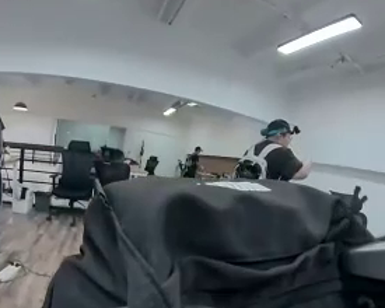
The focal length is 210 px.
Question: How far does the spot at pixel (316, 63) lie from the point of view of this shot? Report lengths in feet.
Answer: 12.5

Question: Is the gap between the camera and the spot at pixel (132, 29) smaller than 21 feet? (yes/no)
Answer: Yes

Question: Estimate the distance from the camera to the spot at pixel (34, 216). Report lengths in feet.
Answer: 8.0

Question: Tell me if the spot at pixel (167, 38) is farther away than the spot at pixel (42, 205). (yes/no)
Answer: Yes

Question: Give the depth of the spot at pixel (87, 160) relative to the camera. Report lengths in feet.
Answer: 9.7

